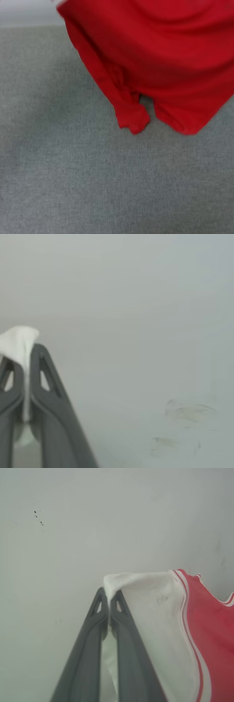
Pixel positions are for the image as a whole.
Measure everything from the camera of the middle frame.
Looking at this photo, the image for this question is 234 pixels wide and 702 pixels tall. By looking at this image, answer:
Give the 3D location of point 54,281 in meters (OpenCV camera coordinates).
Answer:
(-0.100, -0.116, 0.473)

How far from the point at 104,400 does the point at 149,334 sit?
0.592 ft

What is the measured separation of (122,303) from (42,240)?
0.165 meters

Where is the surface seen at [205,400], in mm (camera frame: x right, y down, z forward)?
(156, 90, 618)

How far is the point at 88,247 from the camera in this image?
0.441 metres

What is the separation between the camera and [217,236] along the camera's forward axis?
43.8cm

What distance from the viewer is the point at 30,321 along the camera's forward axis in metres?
0.517

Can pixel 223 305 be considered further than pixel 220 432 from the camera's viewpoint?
No

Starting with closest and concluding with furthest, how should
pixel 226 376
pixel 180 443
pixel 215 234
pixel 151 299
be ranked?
pixel 215 234
pixel 151 299
pixel 226 376
pixel 180 443

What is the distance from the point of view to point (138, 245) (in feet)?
1.451

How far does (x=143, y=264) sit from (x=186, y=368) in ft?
0.687

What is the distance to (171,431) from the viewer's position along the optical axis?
0.669 meters

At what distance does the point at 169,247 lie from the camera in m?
0.446

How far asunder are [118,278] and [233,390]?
29.5 cm

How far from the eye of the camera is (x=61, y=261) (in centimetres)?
45.4

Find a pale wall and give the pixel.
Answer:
[210, 273]

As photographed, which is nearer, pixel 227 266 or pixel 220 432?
pixel 227 266

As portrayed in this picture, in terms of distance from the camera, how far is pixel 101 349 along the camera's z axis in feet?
1.821
